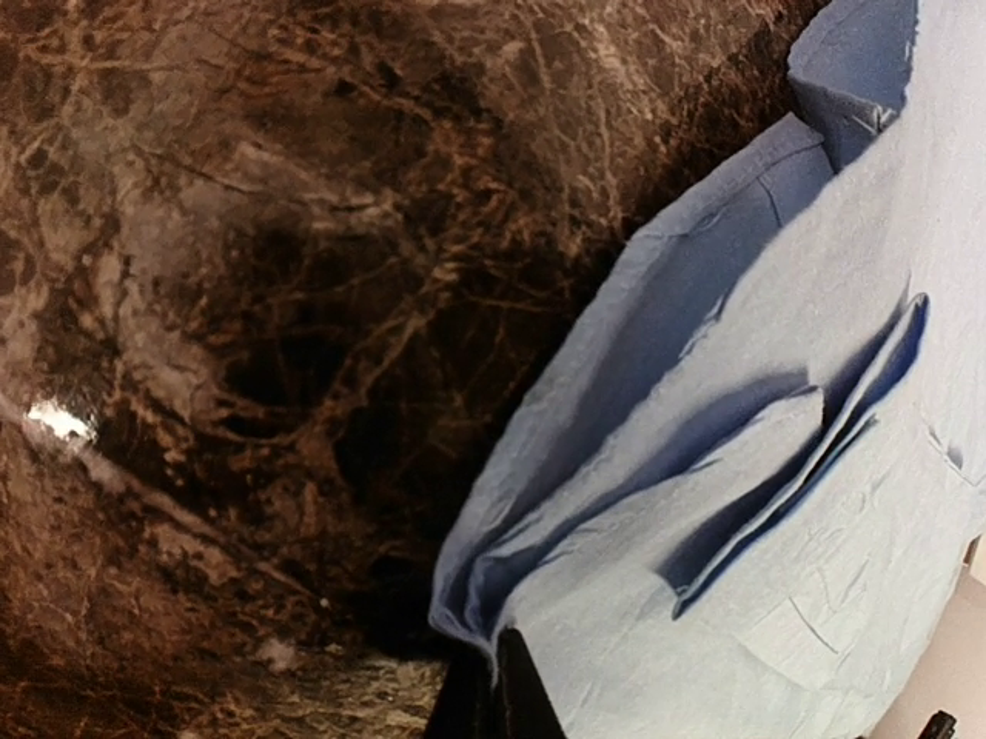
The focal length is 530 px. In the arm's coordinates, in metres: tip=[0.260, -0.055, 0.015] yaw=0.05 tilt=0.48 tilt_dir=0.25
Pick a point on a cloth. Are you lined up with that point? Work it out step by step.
Cloth: pixel (740, 461)
Spot straight below the gripper: (481, 636)
Gap right in the image: about 0.047 m
Gap up in the image: about 0.035 m
Image right, in the arm's axes = (cos(yaw), sin(yaw)) = (cos(0.05), sin(0.05)) = (0.999, 0.050)
Image up, in the arm's axes = (-sin(yaw), cos(yaw)) = (-0.050, 0.999)
Move = gap right * image right + gap up * image up = 0.047 * (0.999, 0.050) + 0.035 * (-0.050, 0.999) = (0.045, 0.037) m
New position = tip + move = (0.260, -0.055) + (0.045, 0.037) = (0.305, -0.018) m
Distance to move = sqrt(0.045^2 + 0.037^2) = 0.058 m
Lined up (within 0.02 m)? 0.058 >= 0.02, so no
